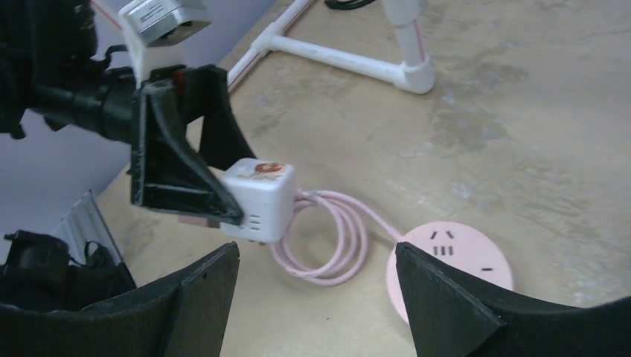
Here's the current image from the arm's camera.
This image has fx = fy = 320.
I'd like the distance from the camera to the pink round plug at pixel (454, 242). [centimeters]
=> About 28.6 centimetres.
For alignment with the pink round plug at pixel (454, 242), would you move the gripper left or right?
=> For the pink round plug at pixel (454, 242), it's right.
